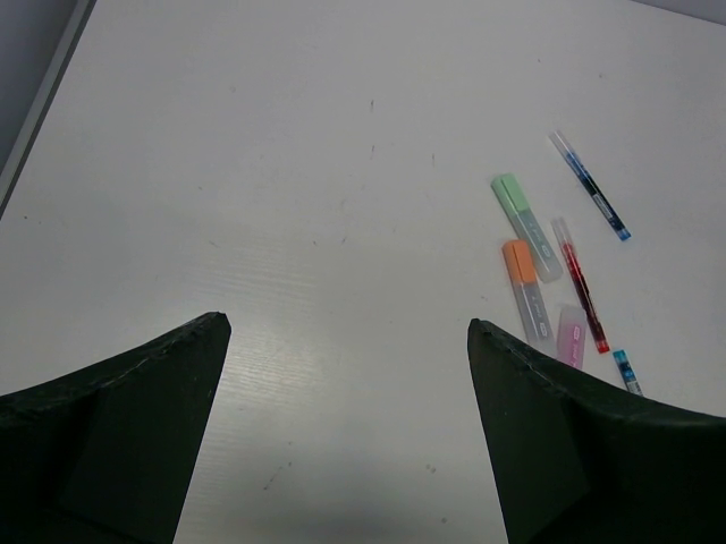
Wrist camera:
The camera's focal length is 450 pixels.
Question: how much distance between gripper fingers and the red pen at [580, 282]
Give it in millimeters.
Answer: around 365 mm

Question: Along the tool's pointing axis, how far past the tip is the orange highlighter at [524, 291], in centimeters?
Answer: around 18 cm

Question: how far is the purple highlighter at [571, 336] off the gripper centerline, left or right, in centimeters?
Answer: 20 cm to the right

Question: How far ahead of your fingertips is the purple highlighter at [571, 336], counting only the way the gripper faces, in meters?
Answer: around 0.14 m

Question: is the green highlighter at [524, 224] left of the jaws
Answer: no

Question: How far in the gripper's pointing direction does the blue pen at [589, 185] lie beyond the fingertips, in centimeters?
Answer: around 30 cm

